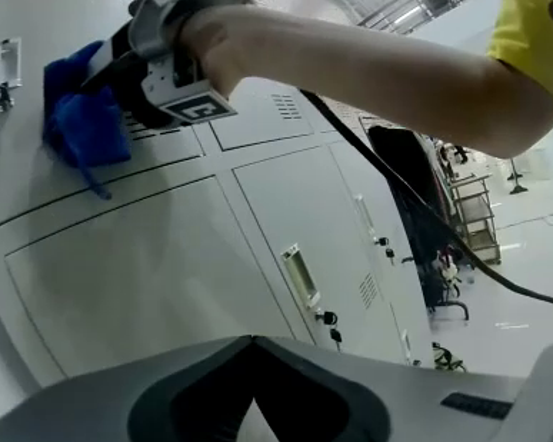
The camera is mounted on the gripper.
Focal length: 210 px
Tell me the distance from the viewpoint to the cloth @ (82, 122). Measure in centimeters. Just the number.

15.4

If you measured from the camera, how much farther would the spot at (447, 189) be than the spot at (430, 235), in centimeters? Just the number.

19.0

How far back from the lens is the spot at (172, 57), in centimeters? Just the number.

13.4

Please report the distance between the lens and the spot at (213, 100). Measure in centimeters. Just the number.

15.9

